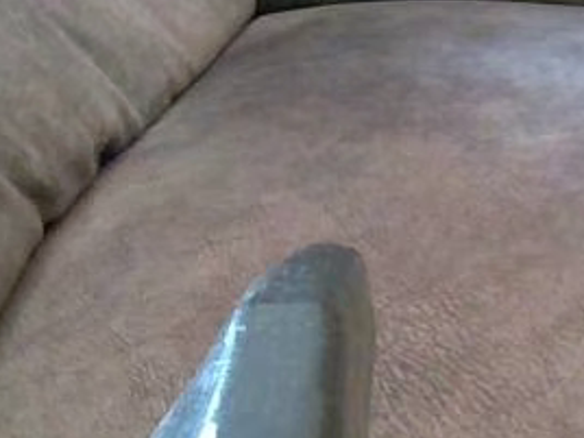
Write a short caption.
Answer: Gripper tip over a brown couch
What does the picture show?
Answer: A close view of a brown, worn-looking sofa seat, with a grey gripper tip reaching in from the bottom.
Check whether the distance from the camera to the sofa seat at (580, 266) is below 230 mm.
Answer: nope
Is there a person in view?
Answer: No, nobody is visible.
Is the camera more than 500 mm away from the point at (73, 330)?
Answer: nope
